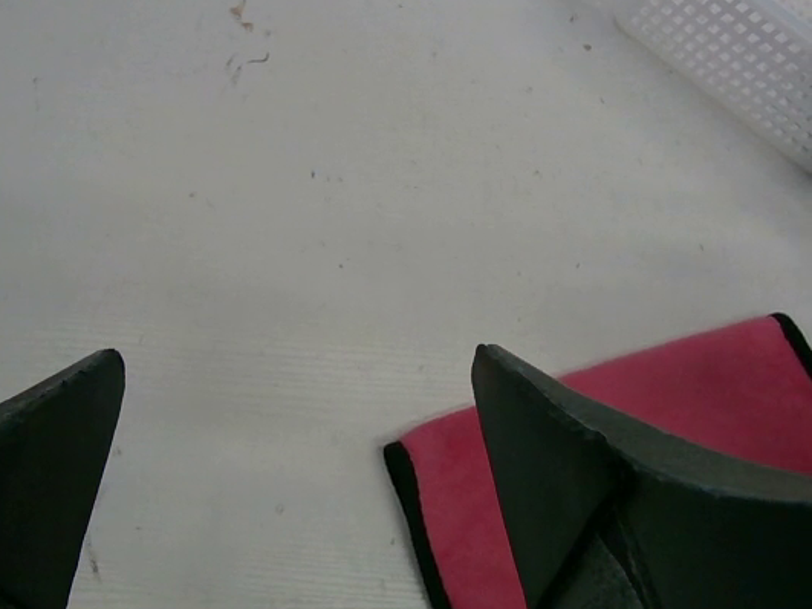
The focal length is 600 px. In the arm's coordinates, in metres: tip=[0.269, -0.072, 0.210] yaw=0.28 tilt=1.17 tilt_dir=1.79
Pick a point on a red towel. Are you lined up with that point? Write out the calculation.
Red towel: at (728, 389)
Where the gripper would land if lowered vertically: (258, 411)
Error right in the image ≈ 0.308 m
Error up in the image ≈ 0.017 m
Image right, in the arm's axes = (cos(yaw), sin(yaw)) = (cos(0.28), sin(0.28)) = (0.961, 0.276)
Image up, in the arm's axes = (-sin(yaw), cos(yaw)) = (-0.276, 0.961)
Move = error right × image right + error up × image up = 0.308 × (0.961, 0.276) + 0.017 × (-0.276, 0.961) = (0.291, 0.101) m
Target = tip + move = (0.269, -0.072) + (0.291, 0.101) = (0.560, 0.029) m
Length of the move = √(0.291² + 0.101²) = 0.308 m
Lined up (within 0.02 m)? 0.308 ≥ 0.02, so no
